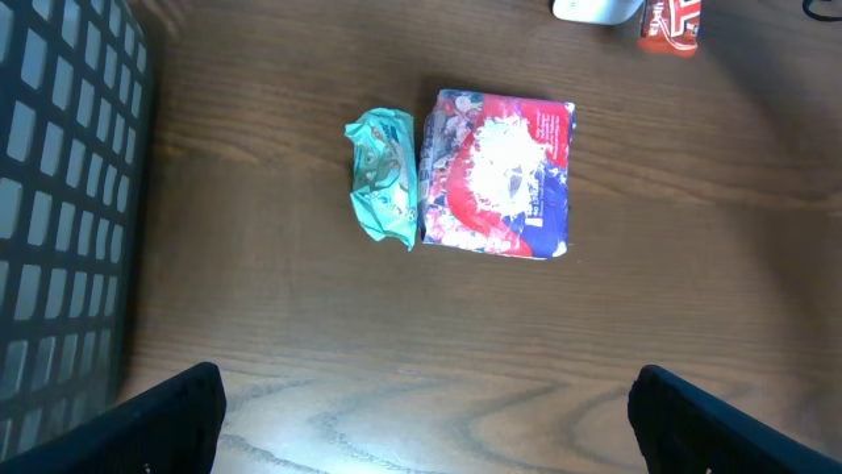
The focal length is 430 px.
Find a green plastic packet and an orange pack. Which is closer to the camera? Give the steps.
Green plastic packet: at (384, 195), depth ≈ 34.6 cm
Orange pack: at (667, 44), depth ≈ 38.7 cm
Depths: 34.6 < 38.7
Closer to the camera: green plastic packet
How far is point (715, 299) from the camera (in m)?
0.42
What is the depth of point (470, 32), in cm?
42.7
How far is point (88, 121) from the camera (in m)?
0.25
